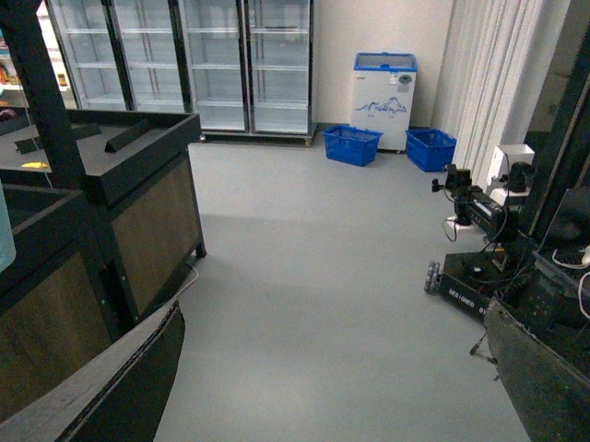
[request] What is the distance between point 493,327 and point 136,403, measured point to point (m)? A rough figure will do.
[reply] 0.09 m
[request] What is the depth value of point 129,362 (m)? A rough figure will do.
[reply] 0.07 m
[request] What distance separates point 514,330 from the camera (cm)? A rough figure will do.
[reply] 9 cm
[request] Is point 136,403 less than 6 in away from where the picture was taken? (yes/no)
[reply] yes
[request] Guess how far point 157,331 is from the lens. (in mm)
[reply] 84 mm
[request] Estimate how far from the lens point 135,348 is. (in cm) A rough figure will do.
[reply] 8 cm
